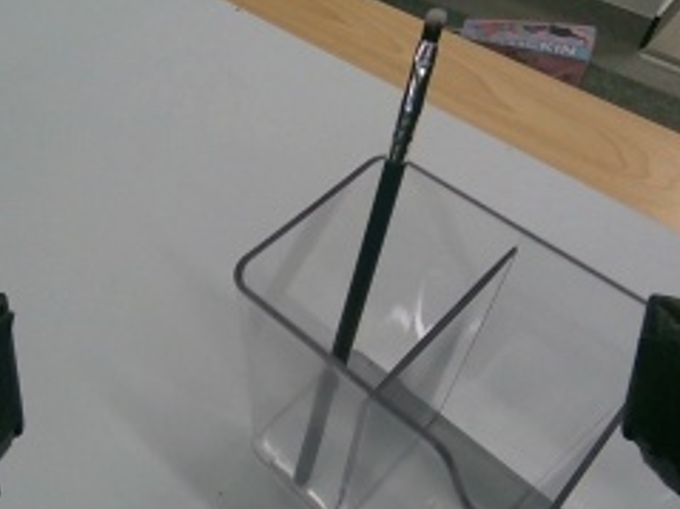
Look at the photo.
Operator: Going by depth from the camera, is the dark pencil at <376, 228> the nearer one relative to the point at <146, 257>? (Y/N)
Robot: Y
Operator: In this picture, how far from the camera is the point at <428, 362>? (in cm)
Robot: about 15.6 centimetres
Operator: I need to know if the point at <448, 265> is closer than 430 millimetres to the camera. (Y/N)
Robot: Y
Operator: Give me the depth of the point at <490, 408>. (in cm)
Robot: about 22.9 centimetres
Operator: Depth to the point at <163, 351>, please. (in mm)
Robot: about 242 millimetres
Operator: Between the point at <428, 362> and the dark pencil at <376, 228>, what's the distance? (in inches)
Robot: about 1.5 inches
